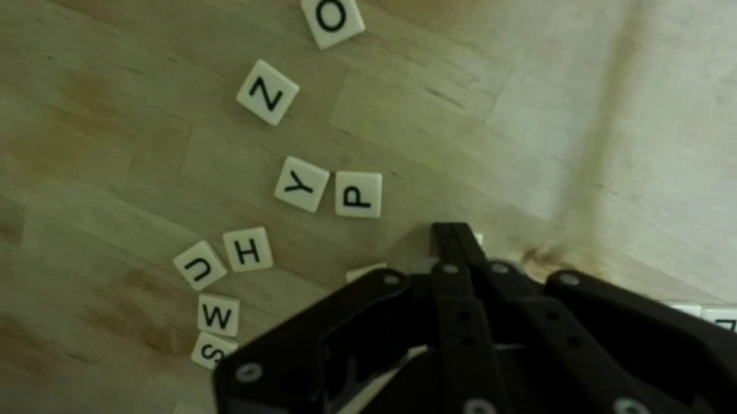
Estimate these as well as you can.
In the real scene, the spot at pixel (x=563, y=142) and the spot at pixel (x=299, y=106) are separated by 103 millimeters, point to point.
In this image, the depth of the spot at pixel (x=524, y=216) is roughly 171 millimeters.
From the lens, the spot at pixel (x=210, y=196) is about 184 millimeters away.
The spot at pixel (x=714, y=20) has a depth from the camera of 144 millimeters.
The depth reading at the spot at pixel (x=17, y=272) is 208 millimeters.
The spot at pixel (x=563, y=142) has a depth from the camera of 161 millimeters.
